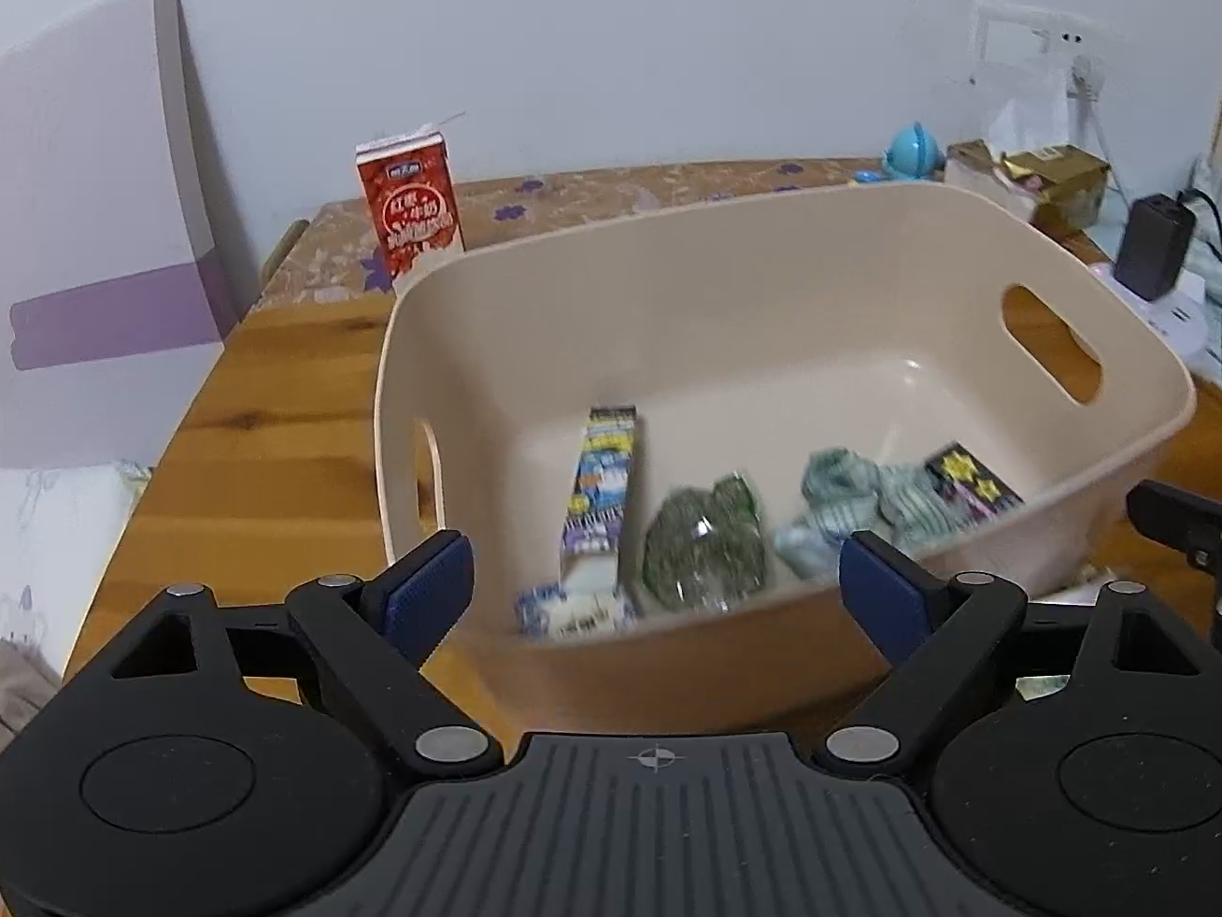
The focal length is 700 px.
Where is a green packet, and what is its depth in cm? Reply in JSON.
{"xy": [707, 549], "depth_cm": 28.3}
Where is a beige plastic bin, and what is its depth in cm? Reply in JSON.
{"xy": [754, 287], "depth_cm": 35.9}
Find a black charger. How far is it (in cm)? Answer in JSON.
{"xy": [1151, 245], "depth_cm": 38.9}
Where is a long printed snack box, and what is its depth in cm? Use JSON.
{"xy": [602, 493], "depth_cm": 29.5}
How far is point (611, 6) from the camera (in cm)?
56.6
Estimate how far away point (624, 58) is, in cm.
59.8
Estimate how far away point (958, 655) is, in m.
0.08
